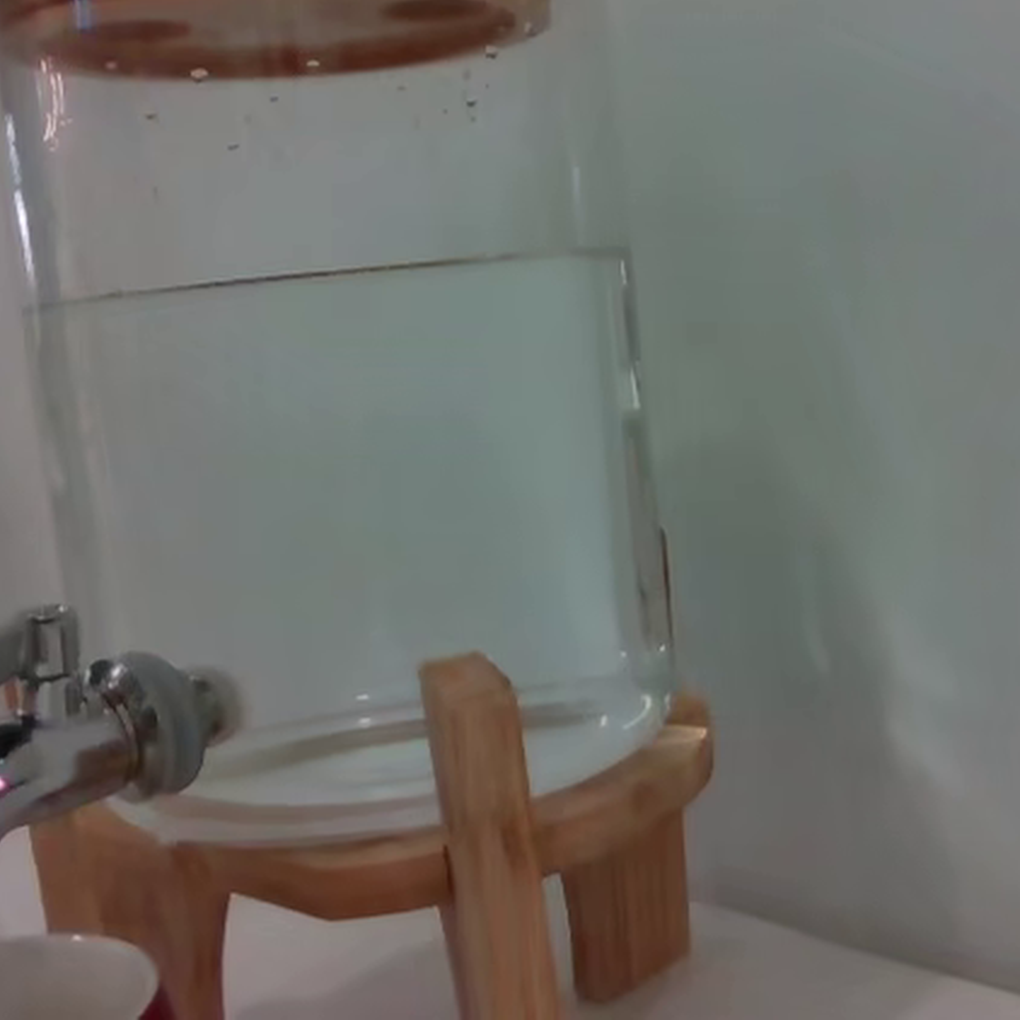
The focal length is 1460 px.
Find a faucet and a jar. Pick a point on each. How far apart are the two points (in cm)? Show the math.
Faucet: at (124, 728), depth: about 32.2 cm
Jar: at (308, 90), depth: about 31.8 cm
Difference in the image plane: about 14.5 cm
Depth difference = 32.2 - 31.8 = 0.4 cm
Straight-line distance = sqrt(difference in the image plane^2 + depth difference^2) = sqrt(14.5^2 + 0.4^2) = 14.5 cm
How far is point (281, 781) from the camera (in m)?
0.34
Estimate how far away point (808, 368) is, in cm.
46.0
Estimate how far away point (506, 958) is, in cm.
30.1
